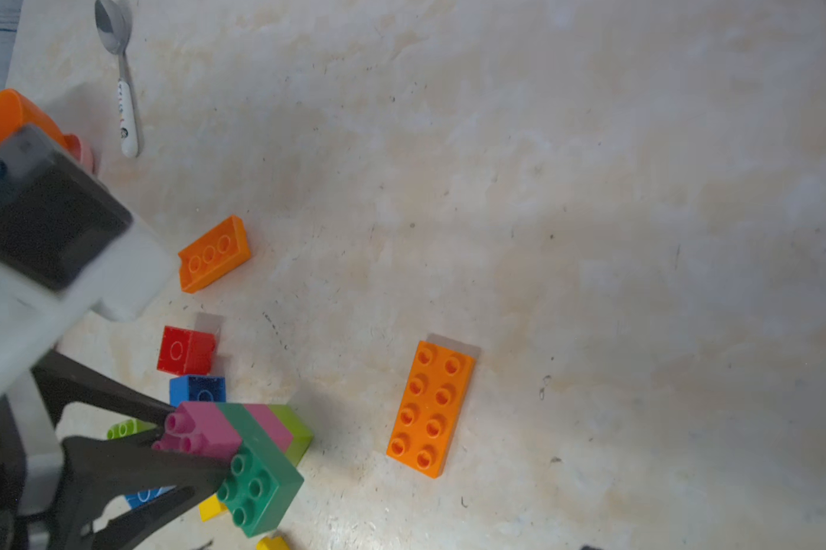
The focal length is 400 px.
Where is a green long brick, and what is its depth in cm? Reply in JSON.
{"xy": [260, 486], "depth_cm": 18.9}
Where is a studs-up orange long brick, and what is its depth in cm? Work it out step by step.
Pixel: (425, 418)
Edges: (401, 401), (457, 418)
Apparent size = sqrt((457 - 401)^2 + (418 - 401)^2) = 59 px
Physical size ≈ 3.1 cm
Depth = focal length * physical size / apparent size = 400 * 3.1 / 59 = 21.0 cm
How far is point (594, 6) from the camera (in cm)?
21.1
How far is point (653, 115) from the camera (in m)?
0.192
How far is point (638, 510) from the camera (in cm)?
17.7
